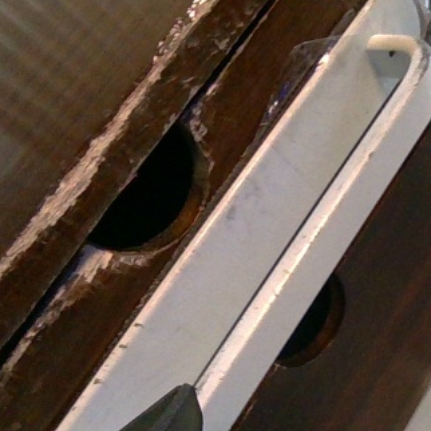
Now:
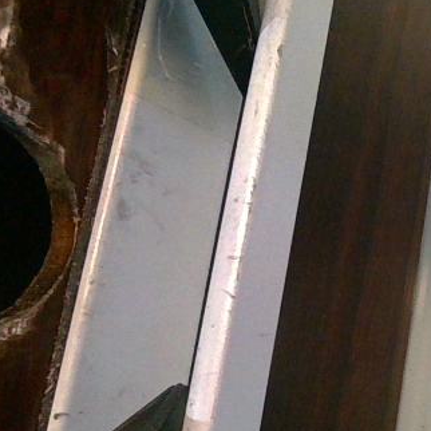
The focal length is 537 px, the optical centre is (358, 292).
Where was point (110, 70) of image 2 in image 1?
[261, 124]
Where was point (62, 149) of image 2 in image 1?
[212, 162]
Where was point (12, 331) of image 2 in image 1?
[136, 261]
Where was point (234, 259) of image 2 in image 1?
[287, 272]
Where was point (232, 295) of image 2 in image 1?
[276, 294]
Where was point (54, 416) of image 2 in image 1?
[134, 324]
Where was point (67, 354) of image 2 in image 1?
[159, 289]
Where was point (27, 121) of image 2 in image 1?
[201, 139]
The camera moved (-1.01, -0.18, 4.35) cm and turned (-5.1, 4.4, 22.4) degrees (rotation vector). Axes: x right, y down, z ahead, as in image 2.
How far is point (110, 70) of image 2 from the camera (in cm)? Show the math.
Match in image 1: (261, 124)
Lens distortion: small
Without the rotation = (261, 124) rotated by (5.1, -4.4, -22.4) degrees = (146, 128)
Disparity in y = 128 - 70 = 58 px
Pixels from centre = 128 - 292 = -164 px
Depth = (focal length * move down - pixels from centre * move ahead) / disparity = (537 * (-0.18) - (-164) * 4.35) / 58 = (-96.66 - (-713.4)) / 58 = 616.74 / 58 = 10.6 cm
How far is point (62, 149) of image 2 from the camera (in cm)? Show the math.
Match in image 1: (212, 162)
Lens distortion: small
Without the rotation = (212, 162) rotated by (5.1, -4.4, -22.4) degrees = (114, 185)
Disparity in x = 114 - 62 = 52 px
Pixels from centre = 114 - 358 = -244 px
Depth = (focal length * move right - pixels from centre * move ahead) / disparity = (537 * (-1.01) - (-244) * 4.35) / 52 = (-542.37 - (-1061.4)) / 52 = 519.03 / 52 = 10.0 cm
